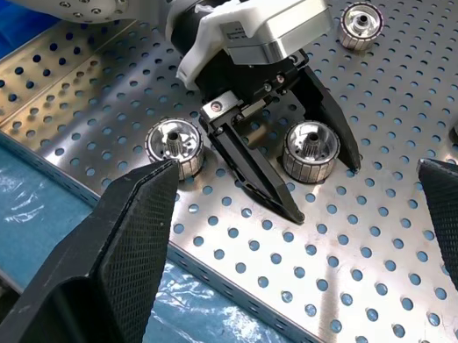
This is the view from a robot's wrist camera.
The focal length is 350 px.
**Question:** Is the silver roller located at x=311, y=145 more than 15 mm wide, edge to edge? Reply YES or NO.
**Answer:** YES

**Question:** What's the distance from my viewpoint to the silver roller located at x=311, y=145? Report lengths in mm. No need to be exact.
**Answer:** Close to 219 mm.

